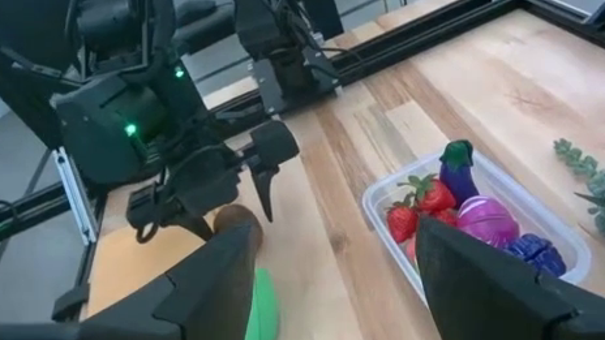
Is the camera more than 1.3 m away from the spot at pixel (494, 68)?
no
Looking at this photo, is the spot at pixel (11, 305) farther from the camera than the spot at pixel (389, 110)?
yes
does the spot at pixel (38, 244) exceed 5 m in distance from the camera
no
What is the depth value of the spot at pixel (314, 8)? (Unit: m) Reply in plain English.
That's 0.950 m.
Looking at this photo, what's the depth of the spot at pixel (570, 242)? (Unit: m) Reply in plain English.
The spot at pixel (570, 242) sits about 0.313 m away.
